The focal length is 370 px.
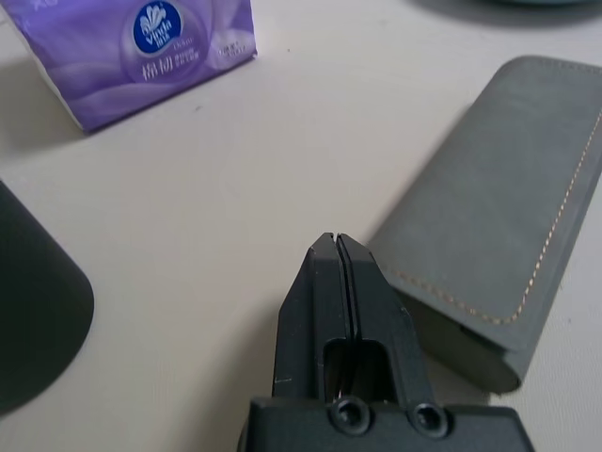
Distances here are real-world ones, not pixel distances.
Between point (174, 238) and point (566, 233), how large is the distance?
0.495 ft

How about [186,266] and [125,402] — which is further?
[186,266]

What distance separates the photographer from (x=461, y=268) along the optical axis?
115 millimetres

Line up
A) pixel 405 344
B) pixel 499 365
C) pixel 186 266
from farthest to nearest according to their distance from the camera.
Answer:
1. pixel 186 266
2. pixel 499 365
3. pixel 405 344

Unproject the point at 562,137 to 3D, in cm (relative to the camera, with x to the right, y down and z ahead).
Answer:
(10.9, -3.8, 15.1)

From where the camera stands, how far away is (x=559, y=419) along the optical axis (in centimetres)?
11.8

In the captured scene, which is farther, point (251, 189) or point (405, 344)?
point (251, 189)

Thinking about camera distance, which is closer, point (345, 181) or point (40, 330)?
point (40, 330)

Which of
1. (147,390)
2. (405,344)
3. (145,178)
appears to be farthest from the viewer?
(145,178)

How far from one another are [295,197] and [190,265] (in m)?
0.057

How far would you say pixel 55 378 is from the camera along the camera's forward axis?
0.422 feet

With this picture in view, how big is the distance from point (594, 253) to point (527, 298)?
0.242ft

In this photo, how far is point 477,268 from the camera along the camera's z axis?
0.114m

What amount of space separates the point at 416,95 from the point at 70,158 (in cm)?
19.9

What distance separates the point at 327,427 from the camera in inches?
2.20

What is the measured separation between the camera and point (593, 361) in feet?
0.420

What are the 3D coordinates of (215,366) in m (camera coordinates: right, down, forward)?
(-0.030, 0.050, 0.131)

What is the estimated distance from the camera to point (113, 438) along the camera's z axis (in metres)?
0.118

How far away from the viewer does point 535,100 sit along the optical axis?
16.7cm

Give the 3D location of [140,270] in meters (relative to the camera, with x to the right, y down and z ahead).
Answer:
(-0.068, 0.018, 0.155)

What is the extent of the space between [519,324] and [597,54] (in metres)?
0.236

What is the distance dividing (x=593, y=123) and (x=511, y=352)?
0.116 metres

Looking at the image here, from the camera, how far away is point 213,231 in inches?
6.55
